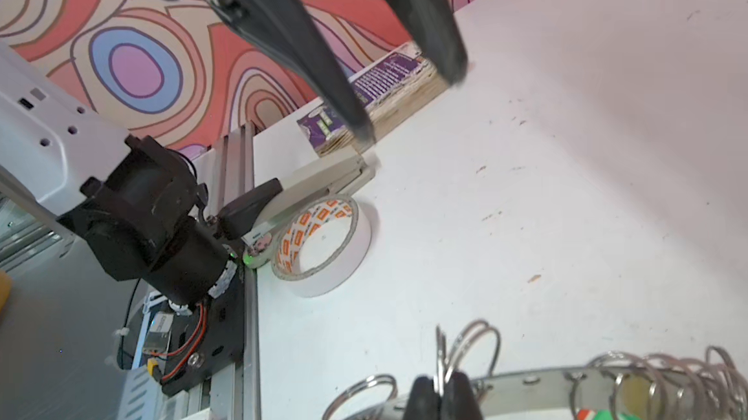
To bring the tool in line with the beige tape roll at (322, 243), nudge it left.
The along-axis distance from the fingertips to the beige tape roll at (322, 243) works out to 260 millimetres.
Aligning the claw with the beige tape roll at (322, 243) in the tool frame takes 109 millimetres left and 163 millimetres down.
